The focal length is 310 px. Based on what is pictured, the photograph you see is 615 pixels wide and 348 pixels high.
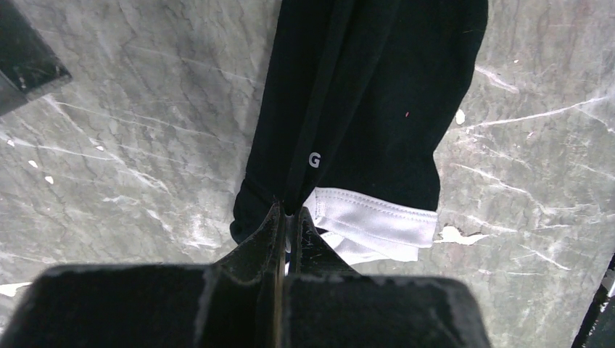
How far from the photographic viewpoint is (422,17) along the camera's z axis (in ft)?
0.479

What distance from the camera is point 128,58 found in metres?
0.147

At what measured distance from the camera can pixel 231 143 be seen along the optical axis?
16.8 centimetres

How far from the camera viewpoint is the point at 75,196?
0.570 feet

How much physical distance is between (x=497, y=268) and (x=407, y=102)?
15.1 centimetres

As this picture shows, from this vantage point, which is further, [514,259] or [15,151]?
[514,259]

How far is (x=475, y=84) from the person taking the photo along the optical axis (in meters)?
0.165

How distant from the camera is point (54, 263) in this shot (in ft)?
0.628

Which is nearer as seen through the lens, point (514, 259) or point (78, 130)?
point (78, 130)

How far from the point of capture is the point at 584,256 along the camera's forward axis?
0.226 m

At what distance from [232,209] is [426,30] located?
0.459 feet

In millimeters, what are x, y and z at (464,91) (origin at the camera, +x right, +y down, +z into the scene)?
(82, -44, 162)

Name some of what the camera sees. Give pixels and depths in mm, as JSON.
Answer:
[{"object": "white waistband", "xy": [377, 221], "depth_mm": 170}, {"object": "underwear", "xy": [377, 109], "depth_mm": 157}]

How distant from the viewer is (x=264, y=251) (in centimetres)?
8.9

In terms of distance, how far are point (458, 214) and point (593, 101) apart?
0.096 metres

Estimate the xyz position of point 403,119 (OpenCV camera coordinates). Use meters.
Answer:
(0.050, -0.029, 0.161)

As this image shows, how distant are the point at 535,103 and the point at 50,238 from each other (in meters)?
0.290

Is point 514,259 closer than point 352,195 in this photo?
No
